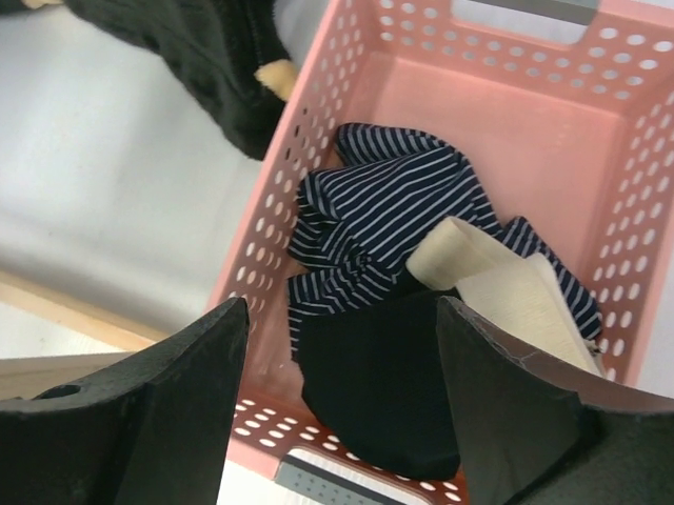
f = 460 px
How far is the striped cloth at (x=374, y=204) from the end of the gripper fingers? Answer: I estimate 121 mm.
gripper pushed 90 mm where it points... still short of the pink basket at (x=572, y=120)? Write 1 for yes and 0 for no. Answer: 1
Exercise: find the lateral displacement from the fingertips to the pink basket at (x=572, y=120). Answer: 161 mm to the right or so.
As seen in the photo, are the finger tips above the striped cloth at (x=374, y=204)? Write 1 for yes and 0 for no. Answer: 0.
